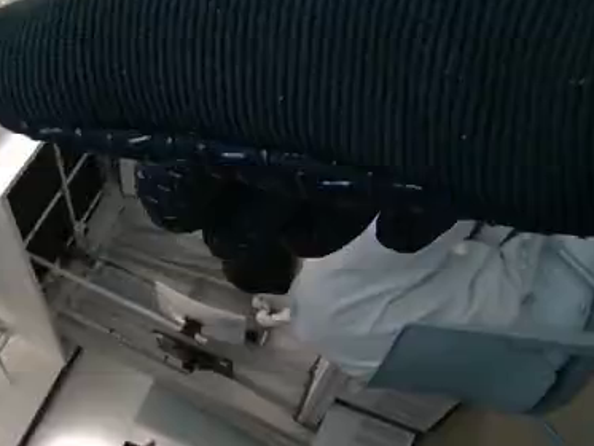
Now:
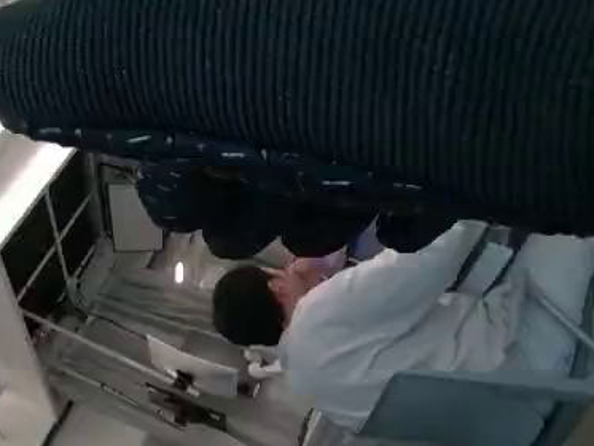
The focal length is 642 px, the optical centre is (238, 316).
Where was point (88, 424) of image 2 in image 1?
[96, 369]
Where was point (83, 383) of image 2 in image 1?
[91, 328]
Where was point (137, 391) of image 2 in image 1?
[145, 337]
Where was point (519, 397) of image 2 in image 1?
[533, 350]
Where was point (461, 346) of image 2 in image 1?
[475, 297]
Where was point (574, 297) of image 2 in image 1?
[593, 249]
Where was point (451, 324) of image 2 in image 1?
[466, 274]
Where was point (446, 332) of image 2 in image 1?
[461, 282]
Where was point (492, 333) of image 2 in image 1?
[508, 284]
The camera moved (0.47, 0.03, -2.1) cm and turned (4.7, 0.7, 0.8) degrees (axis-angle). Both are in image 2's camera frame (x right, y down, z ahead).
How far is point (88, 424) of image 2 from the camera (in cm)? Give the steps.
Same point in image 1: (96, 369)
Lens distortion: small
With the camera's turn undone = (96, 369) rotated by (-4.7, -0.7, -0.8) degrees = (87, 425)
Shift in x = 87 - 88 = -1 px, too small to triangulate
Estimated depth ≈ 474.0 cm
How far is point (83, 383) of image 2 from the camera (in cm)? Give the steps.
Same point in image 1: (91, 328)
Lens distortion: small
With the camera's turn undone = (91, 328) rotated by (-4.7, -0.7, -0.8) degrees = (83, 383)
Shift in x = 83 - 83 = 0 px, too small to triangulate
Estimated depth ≈ 469.8 cm
